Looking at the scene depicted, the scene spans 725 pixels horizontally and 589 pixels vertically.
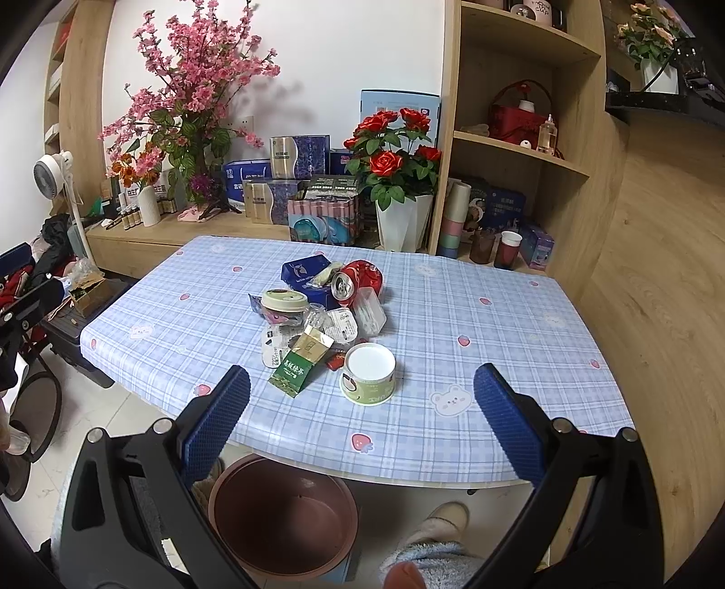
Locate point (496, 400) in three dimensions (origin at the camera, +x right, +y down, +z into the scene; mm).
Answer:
(50, 41, 90)

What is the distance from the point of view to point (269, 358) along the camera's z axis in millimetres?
437

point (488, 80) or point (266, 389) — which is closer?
point (266, 389)

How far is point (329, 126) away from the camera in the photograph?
0.953m

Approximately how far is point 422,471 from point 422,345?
9.09 inches

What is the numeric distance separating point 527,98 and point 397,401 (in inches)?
38.54

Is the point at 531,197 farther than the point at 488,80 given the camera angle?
Yes

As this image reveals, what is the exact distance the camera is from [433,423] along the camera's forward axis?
0.355 meters

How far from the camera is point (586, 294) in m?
0.682

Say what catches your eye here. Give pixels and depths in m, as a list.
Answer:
- table (499, 317): 0.561 m
- green-white paper cup (369, 374): 0.370 m
- low shelf (145, 233): 0.994 m
- crushed red can (358, 283): 0.505 m
- brown bin (283, 517): 0.497 m
- red rose pot (403, 222): 0.761 m

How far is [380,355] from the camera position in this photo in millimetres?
396

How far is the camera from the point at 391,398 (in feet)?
1.285

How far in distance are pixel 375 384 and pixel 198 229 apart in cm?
100.6

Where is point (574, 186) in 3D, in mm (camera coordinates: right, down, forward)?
(623, -305, 608)

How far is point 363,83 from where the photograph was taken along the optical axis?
2.738 ft

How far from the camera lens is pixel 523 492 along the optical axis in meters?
0.608

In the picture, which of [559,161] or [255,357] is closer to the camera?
[255,357]

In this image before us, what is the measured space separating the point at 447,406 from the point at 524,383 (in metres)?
0.158
